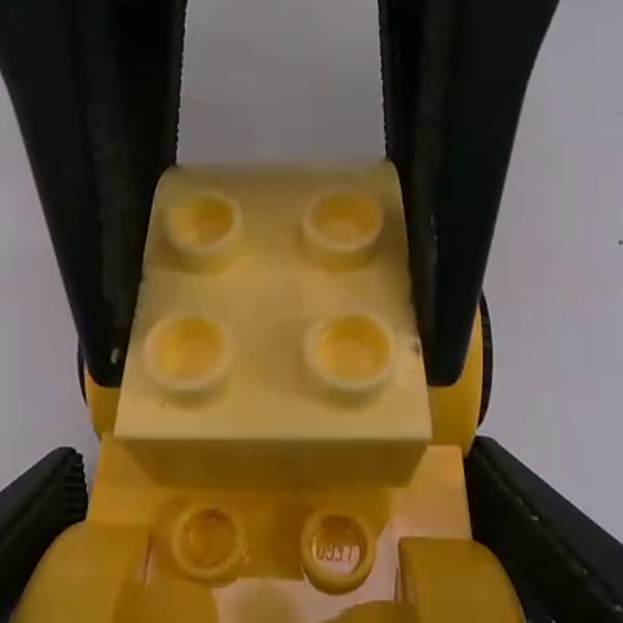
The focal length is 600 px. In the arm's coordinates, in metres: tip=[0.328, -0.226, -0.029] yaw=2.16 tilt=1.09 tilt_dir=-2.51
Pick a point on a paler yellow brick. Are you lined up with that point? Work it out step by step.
Paler yellow brick: pixel (278, 346)
Spot straight below the gripper: (270, 477)
Error right in the image ≈ 0.004 m
Error up in the image ≈ 0.006 m
Image right, in the arm's axes = (cos(yaw), sin(yaw)) = (cos(2.16), sin(2.16)) = (-0.556, 0.831)
Image up, in the arm's axes = (-sin(yaw), cos(yaw)) = (-0.831, -0.556)
Move = error right · image right + error up · image up = 0.004 · (-0.556, 0.831) + 0.006 · (-0.831, -0.556) = (-0.007, 0.000) m
Goal = tip + move = (0.328, -0.226) + (-0.007, 0.000) = (0.321, -0.226) m
Distance to move = √((-0.007)² + 0.000²) = 0.007 m
Lined up (within 0.02 m)? 0.007 < 0.02, so yes
